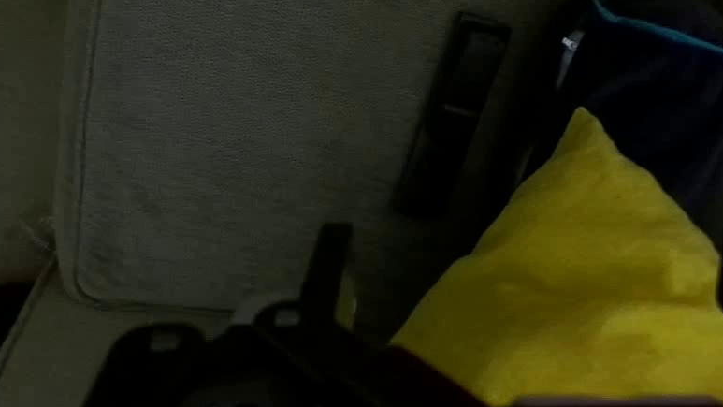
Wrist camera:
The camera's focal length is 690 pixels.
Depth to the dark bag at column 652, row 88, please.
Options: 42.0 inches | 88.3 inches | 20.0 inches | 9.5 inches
20.0 inches
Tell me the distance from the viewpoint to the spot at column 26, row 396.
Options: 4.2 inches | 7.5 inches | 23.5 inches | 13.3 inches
23.5 inches
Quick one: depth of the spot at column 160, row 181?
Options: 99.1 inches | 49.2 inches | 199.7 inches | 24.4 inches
24.4 inches
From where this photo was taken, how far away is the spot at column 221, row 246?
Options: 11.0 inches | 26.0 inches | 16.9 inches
26.0 inches
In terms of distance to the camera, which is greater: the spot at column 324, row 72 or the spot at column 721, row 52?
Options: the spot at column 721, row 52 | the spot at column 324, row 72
the spot at column 324, row 72
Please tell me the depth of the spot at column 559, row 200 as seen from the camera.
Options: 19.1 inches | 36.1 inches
19.1 inches
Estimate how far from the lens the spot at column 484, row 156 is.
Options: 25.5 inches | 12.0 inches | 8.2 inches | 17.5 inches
25.5 inches
